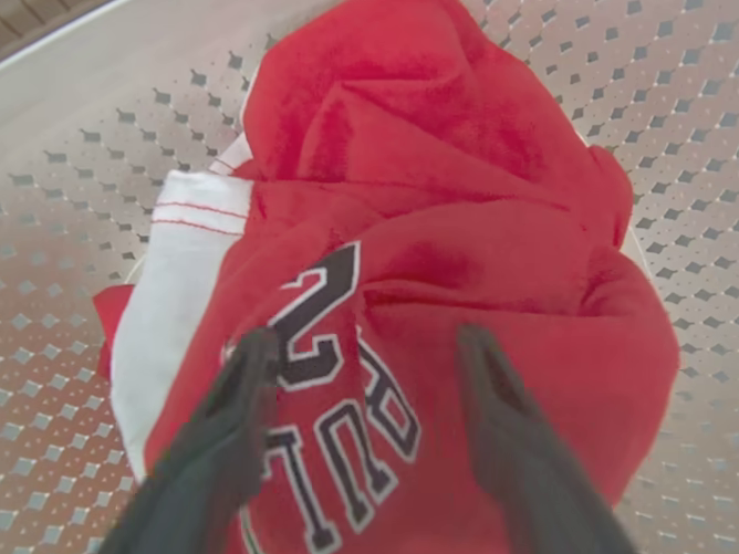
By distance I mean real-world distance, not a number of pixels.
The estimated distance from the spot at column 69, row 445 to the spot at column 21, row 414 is 2 cm.
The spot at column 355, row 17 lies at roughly 15 cm from the camera.
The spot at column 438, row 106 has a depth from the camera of 15 cm.
